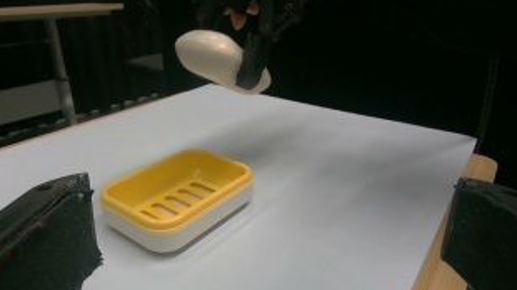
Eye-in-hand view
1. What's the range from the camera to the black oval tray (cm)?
No black oval tray in view
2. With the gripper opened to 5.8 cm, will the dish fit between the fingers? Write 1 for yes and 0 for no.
0
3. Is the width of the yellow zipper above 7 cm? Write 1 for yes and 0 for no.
No yellow zipper in view
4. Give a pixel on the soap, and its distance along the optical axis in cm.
[214, 57], 26.2 cm
